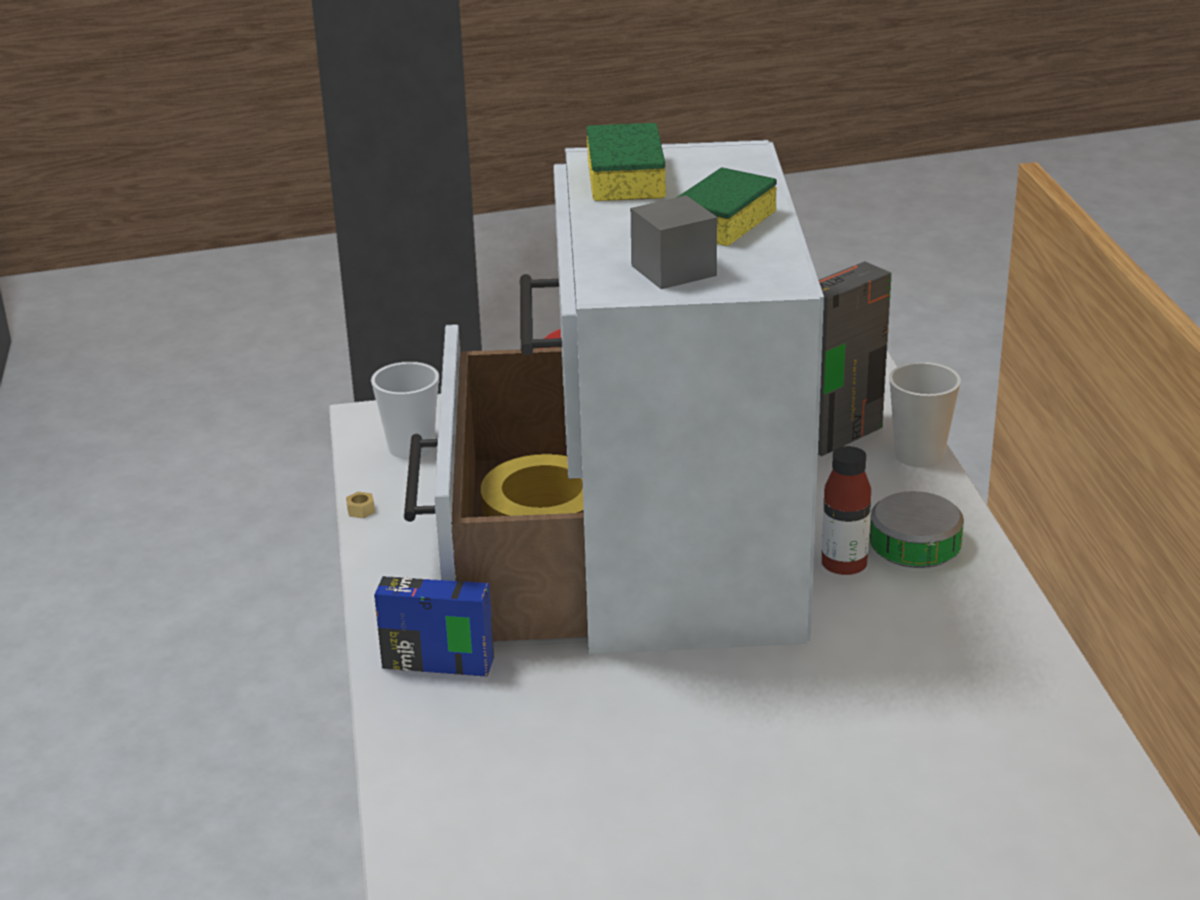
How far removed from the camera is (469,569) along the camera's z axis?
1.572m

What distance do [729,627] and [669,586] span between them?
0.224 ft

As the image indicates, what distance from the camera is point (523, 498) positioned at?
5.832ft

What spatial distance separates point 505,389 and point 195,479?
1.853 metres

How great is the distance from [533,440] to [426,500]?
124 millimetres

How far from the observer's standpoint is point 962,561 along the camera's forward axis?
1712 mm

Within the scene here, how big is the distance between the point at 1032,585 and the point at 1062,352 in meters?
0.352

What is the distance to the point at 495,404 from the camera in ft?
6.031

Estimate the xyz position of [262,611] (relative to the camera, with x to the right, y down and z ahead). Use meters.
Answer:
(-0.574, 0.274, 3.170)

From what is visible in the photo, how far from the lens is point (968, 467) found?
138.41 inches

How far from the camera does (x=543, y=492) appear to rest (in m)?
1.781

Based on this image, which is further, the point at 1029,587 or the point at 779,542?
the point at 1029,587

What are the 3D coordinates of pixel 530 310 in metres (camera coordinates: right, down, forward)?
(-0.060, -0.121, 1.621)

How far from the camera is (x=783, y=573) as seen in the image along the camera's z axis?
1571 millimetres

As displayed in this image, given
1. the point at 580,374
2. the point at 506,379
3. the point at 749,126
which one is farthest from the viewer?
the point at 749,126

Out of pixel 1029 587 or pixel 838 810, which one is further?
pixel 1029 587

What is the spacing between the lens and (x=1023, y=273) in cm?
202.1
